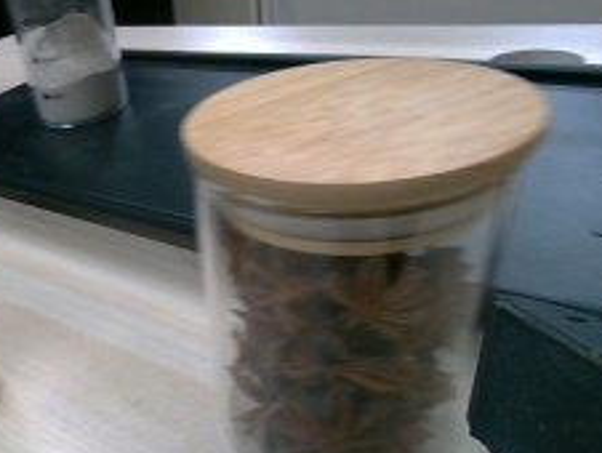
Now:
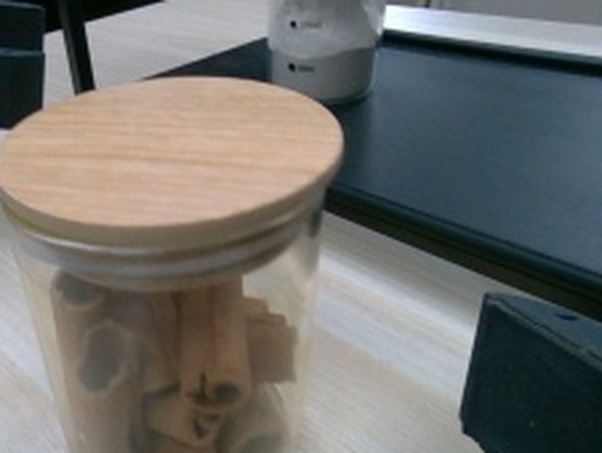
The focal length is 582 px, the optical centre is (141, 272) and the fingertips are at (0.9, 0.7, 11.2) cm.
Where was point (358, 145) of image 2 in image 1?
[106, 156]
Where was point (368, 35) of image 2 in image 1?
[109, 60]
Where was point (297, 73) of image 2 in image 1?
[51, 101]
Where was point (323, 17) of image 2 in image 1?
[70, 49]
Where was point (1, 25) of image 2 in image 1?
out of view
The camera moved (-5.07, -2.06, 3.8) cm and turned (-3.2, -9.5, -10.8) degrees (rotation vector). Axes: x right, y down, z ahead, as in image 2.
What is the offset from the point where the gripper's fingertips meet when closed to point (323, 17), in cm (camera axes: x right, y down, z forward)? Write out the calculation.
Same point in image 1: (70, 49)
Lens distortion: small
With the camera's turn undone = (70, 49) rotated by (3.2, 9.5, 10.8) degrees = (213, 11)
Disparity in x = 213 - 323 = -110 px
Pixels from centre = 213 - 141 = 72 px
Depth = (focal length × move right - pixels from centre × move ahead) / disparity = (582 × (-5.07) - 72 × 3.8) / (-110) = (-2950.74 - 273.6) / (-110) = -3224.34 / (-110) = 29.3 cm
Right of the camera ≈ 9.2 cm
Down from the camera ≈ -13.0 cm
Offset = (right, down, depth) - fingertips = (9.2, -13.0, 29.3) - (0.9, 0.7, 11.2) = (8.3, -13.7, 18.1) cm
Between the fingers? no
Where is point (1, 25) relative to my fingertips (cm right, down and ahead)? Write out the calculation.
Same point in image 1: out of view, so can't triangulate
Depth by eye ≈ 23.9 cm
Right of the camera = (x - centre x) × depth / focal length = (1 - 141) × 23.9 / 582 = -5.7 cm
Down from the camera = (y - centre y) × depth / focal length = (25 - 272) × 23.9 / 582 = -10.1 cm
Offset = (right, down, depth) - fingertips = (-5.7, -10.1, 23.9) - (0.9, 0.7, 11.2) = (-6.6, -10.8, 12.7) cm
Between the fingers? no
